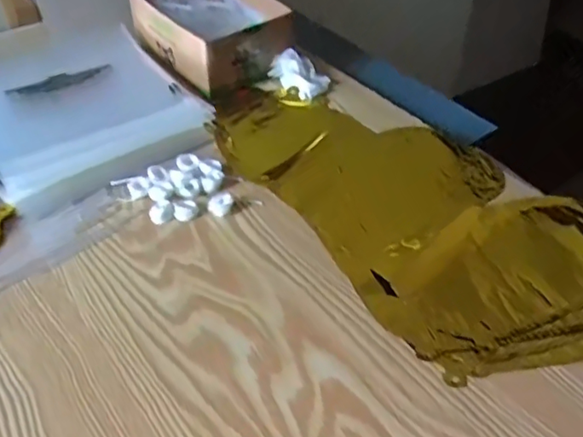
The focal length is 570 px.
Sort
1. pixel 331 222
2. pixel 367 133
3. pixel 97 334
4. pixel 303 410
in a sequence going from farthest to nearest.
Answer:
pixel 367 133 > pixel 331 222 > pixel 97 334 > pixel 303 410

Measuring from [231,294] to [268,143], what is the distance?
20.0 cm

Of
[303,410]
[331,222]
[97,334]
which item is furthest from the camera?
[331,222]

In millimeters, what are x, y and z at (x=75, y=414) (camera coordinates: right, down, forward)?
(-144, 131, 382)

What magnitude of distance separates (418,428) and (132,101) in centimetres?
44.2

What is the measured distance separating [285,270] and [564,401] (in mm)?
223

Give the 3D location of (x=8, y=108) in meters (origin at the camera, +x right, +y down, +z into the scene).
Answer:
(-0.301, -0.116, 0.607)

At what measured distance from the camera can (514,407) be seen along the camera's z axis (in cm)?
38.6

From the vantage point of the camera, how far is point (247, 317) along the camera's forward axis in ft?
1.433

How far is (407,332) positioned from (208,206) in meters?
0.210

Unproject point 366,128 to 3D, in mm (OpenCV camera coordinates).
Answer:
(81, -97, 615)

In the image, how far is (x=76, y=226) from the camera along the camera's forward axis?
507mm

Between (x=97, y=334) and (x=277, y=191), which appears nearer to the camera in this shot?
(x=97, y=334)

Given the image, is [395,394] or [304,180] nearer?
[395,394]

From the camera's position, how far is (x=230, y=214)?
0.518 m

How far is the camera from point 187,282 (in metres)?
0.462

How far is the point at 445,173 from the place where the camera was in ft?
1.829

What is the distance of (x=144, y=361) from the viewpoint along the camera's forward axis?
411mm

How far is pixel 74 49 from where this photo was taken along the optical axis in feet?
2.270

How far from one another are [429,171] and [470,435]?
0.266 meters

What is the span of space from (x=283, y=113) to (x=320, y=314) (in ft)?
0.919

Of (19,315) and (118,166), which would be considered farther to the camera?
(118,166)

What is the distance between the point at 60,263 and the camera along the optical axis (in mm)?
477
